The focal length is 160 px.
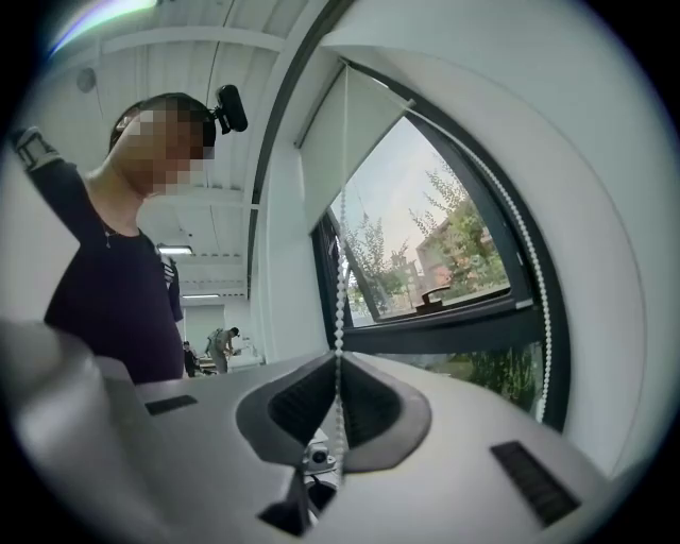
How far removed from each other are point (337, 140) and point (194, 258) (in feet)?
11.76

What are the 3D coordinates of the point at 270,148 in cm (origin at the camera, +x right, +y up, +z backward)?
(-67.3, 117.8, -119.7)

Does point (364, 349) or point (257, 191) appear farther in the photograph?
point (257, 191)

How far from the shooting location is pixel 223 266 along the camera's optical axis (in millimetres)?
2949

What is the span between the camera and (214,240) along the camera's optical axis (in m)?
2.35

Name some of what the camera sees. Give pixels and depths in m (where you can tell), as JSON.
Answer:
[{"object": "beads", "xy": [340, 276]}, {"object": "white roller shade", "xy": [361, 128], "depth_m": 0.515}]

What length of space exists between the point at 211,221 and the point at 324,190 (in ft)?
7.36

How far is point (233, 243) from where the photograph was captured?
2574 mm

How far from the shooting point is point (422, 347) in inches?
14.92

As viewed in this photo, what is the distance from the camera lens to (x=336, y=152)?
66.9 cm

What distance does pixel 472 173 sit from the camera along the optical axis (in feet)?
0.82

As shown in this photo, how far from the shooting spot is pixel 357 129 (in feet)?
1.76

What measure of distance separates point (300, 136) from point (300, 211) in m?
0.74

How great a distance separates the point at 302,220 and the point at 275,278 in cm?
38.1

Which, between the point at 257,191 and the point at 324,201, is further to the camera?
the point at 257,191

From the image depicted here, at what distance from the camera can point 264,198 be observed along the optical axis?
1631 millimetres

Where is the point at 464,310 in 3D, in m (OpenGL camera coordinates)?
(0.268, -0.081, -0.296)

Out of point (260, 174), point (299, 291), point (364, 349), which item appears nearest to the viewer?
point (364, 349)
